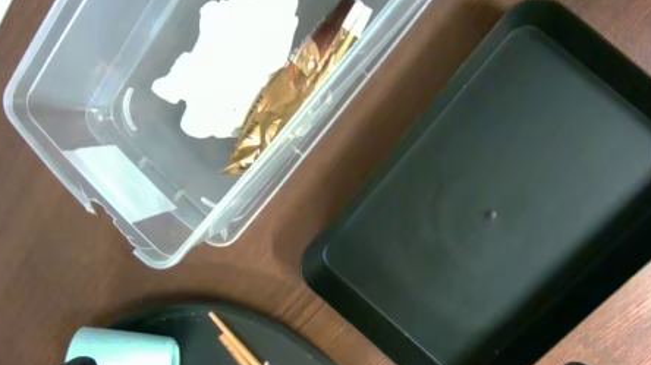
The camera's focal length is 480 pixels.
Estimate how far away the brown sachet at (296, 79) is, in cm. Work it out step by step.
Real size ≈ 15.4 cm
Edge pixels: (232, 155), (362, 4)
Size in the image = √((362 − 232)² + (155 − 4)²) = 199 px
Distance from the camera = focal length × real size / size in the image = 480 × 15.4 / 199 = 37.1 cm
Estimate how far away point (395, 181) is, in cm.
39.9
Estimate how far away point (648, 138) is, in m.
0.350
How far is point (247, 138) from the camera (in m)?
0.387
